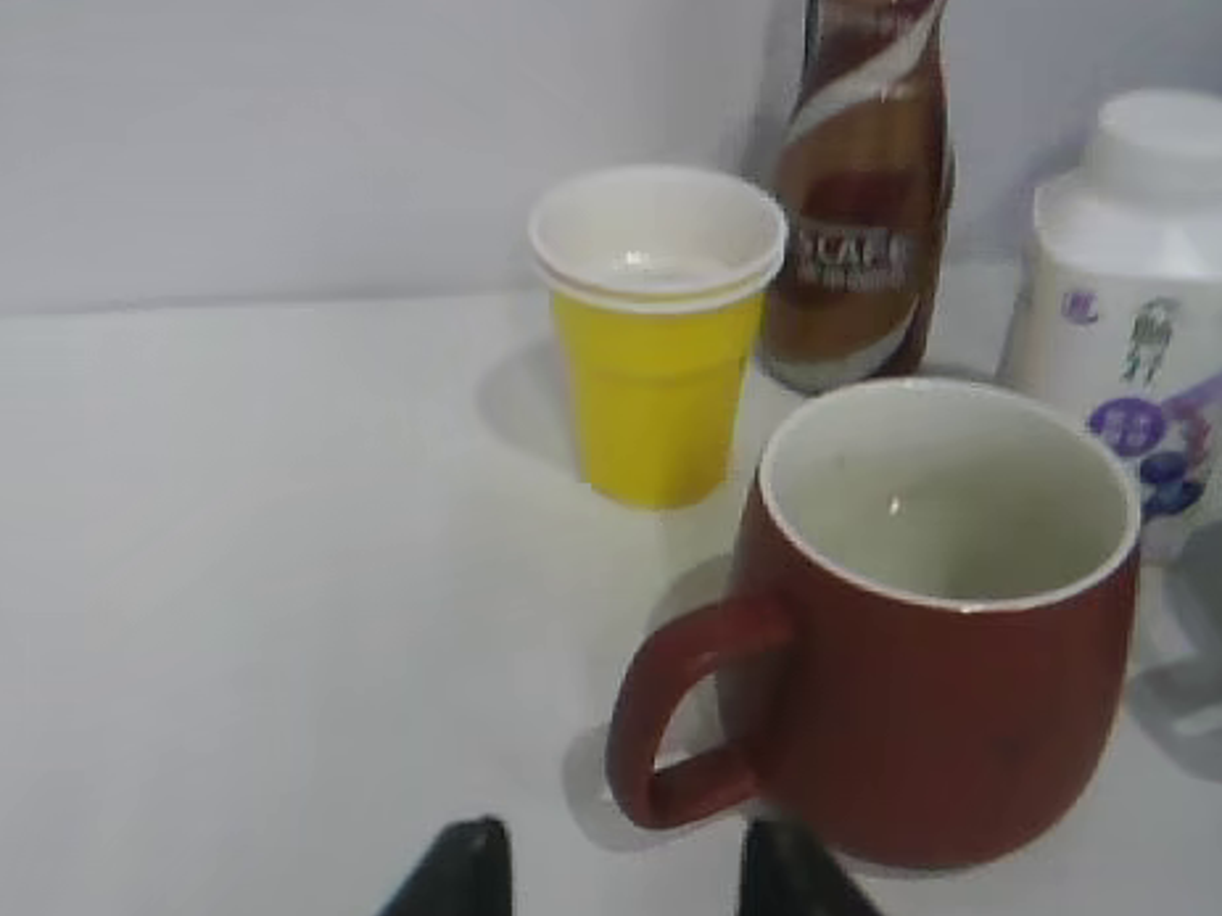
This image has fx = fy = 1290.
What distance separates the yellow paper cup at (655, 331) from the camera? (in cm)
Measured from the camera, the yellow paper cup at (655, 331) is 34.5 cm away.
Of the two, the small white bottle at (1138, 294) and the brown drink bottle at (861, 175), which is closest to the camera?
The small white bottle at (1138, 294) and the brown drink bottle at (861, 175) differ in depth, and the closer of them is the small white bottle.
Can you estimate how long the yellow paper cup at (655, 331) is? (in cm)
End to end, the yellow paper cup at (655, 331) spans about 9.8 cm.
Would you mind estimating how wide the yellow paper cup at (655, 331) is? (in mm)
The physical width of the yellow paper cup at (655, 331) comes out to 57 mm.
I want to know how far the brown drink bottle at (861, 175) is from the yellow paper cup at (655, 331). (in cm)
The brown drink bottle at (861, 175) and the yellow paper cup at (655, 331) sit about 9.5 cm from each other.
